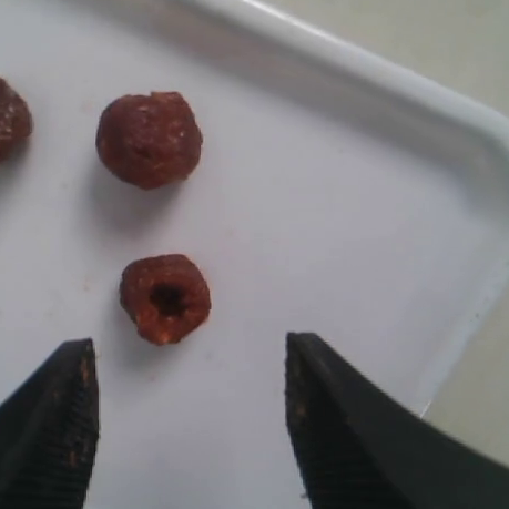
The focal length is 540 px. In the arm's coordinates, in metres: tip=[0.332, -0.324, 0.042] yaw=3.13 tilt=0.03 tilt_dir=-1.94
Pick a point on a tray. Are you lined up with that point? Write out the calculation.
Tray: pixel (356, 206)
Going straight down, the gripper lands at: (185, 300)
Offset right in the picture ≈ 0.052 m
Offset up in the picture ≈ 0.023 m
Picture right, in the arm's axes = (cos(yaw), sin(yaw)) = (cos(3.13), sin(3.13)) = (-1.000, 0.012)
Picture up, in the arm's axes = (-sin(yaw), cos(yaw)) = (-0.012, -1.000)
Move = offset right * picture right + offset up * picture up = 0.052 * (-1.000, 0.012) + 0.023 * (-0.012, -1.000) = (-0.052, -0.022) m
Goal = tip + move = (0.332, -0.324) + (-0.052, -0.022) = (0.280, -0.346) m
Distance to move = sqrt((-0.052)^2 + (-0.022)^2) = 0.056 m
Lined up (within 0.02 m)? 0.056 >= 0.02, so no
